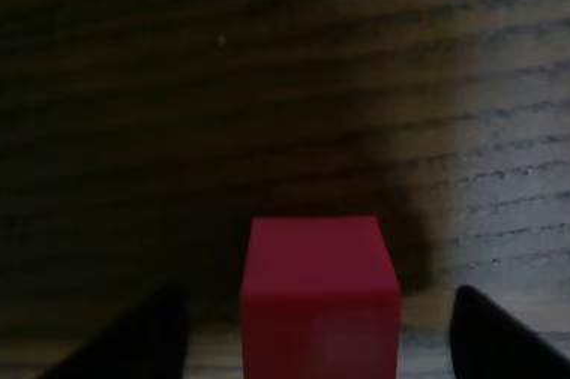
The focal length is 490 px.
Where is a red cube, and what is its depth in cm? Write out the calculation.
Location: (320, 297)
Endpoints: (242, 310), (399, 310)
Span in pixels = 399 − 242 = 157 px
Actual span ≈ 2.5 cm
Depth = focal length × actual span ÷ span in pixels = 490 × 2.5 ÷ 157 = 7.8 cm
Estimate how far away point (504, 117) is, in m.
0.100
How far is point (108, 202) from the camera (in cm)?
10.1
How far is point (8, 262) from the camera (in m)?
0.104
